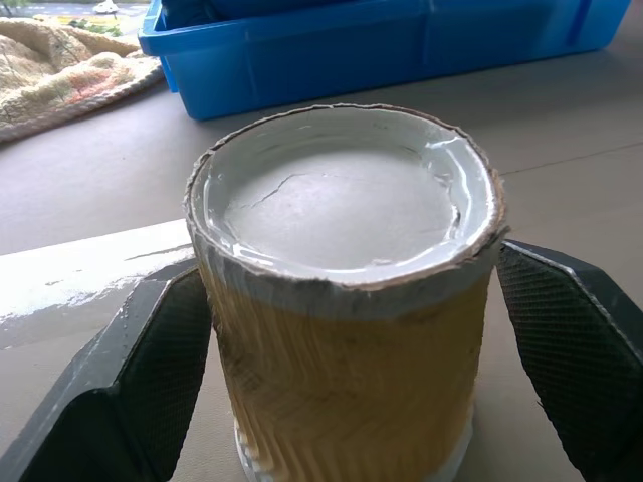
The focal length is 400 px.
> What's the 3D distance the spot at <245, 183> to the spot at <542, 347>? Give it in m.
0.066 meters.
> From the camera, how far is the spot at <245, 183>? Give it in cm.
7.7 centimeters.
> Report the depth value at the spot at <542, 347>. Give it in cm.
7.7 centimeters.
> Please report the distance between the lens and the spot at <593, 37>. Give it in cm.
31.3 centimeters.
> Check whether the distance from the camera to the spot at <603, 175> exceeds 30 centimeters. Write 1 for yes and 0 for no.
0
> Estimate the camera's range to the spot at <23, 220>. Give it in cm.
23.3 centimeters.
